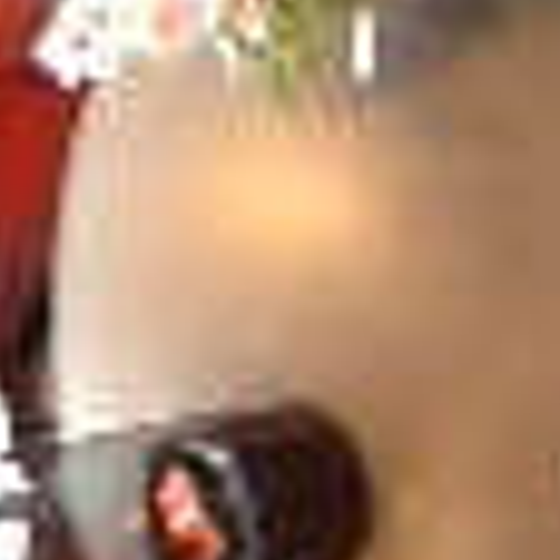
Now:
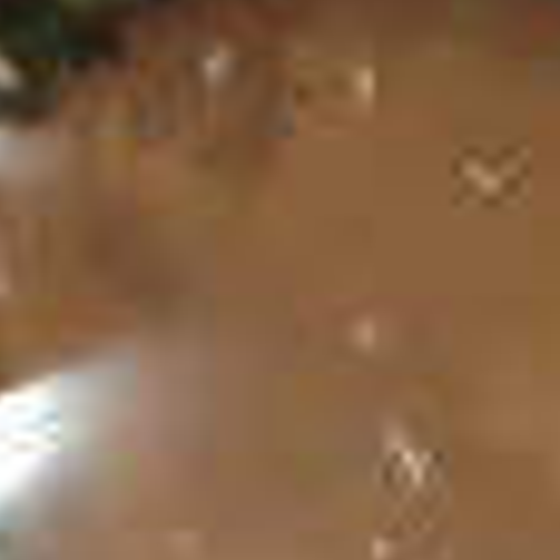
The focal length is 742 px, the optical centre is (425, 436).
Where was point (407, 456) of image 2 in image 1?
out of view
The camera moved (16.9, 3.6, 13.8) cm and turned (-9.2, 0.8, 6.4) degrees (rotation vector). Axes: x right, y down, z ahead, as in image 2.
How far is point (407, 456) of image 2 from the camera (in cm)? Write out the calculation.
Match in image 1: out of view, so can't triangulate
Estimated depth: about 18.6 cm
